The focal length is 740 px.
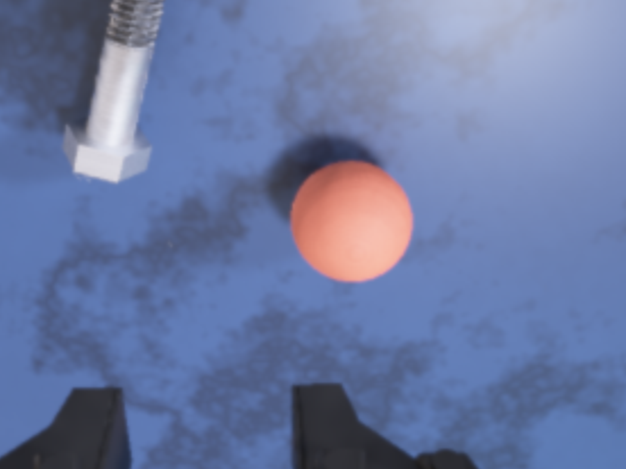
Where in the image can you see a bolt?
(130,37)

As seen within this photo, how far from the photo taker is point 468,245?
0.282 meters

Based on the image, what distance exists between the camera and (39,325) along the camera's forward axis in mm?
295

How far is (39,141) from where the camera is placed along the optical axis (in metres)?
0.252

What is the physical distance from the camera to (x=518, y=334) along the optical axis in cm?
30.5

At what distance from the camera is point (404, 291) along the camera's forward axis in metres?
0.292

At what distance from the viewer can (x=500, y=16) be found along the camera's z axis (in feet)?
0.771

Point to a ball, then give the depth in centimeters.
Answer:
(350, 220), 23.1 centimeters

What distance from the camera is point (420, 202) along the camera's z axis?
271mm

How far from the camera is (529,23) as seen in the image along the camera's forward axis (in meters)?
0.237
